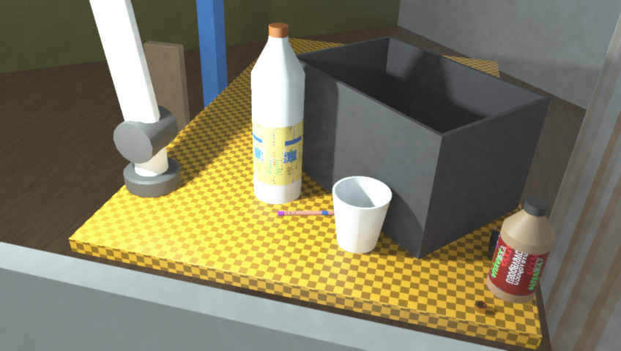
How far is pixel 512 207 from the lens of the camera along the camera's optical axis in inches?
37.22

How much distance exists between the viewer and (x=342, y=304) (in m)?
0.765

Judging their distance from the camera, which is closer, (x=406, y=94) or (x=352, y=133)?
(x=352, y=133)

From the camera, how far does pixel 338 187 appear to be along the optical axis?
0.832 metres

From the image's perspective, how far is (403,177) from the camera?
800 millimetres

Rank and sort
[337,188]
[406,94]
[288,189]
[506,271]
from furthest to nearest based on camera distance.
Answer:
[406,94]
[288,189]
[337,188]
[506,271]

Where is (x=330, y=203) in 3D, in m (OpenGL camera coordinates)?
(0.037, -0.051, -0.950)

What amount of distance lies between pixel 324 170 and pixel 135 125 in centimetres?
34.4

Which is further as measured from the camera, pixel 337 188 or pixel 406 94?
pixel 406 94

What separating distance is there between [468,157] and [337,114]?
0.769 feet

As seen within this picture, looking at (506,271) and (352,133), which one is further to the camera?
(352,133)

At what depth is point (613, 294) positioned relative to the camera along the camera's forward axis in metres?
1.245

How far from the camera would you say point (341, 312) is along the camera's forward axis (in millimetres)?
1729

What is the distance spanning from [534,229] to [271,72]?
44.8 centimetres

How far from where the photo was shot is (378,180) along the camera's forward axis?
852 millimetres

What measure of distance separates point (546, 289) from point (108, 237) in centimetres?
151.0

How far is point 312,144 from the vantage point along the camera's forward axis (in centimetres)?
98.5

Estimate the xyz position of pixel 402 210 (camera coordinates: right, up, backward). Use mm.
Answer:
(146, -56, -824)

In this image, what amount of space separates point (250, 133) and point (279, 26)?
1.306 feet

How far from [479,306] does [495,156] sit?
0.236 metres

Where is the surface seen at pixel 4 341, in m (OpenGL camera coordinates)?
(-0.208, -0.112, -0.353)

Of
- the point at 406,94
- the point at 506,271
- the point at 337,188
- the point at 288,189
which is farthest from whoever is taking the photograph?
the point at 406,94

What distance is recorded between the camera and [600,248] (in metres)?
1.369
